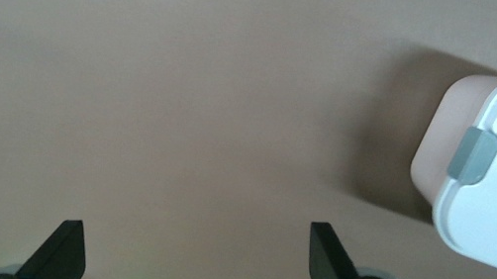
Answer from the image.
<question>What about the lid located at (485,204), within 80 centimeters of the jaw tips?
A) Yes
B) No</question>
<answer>A)</answer>
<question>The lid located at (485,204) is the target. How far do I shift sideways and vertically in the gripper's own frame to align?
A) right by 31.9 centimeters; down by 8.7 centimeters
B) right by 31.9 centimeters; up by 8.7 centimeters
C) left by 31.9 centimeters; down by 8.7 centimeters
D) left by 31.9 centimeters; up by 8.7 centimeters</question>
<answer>A)</answer>
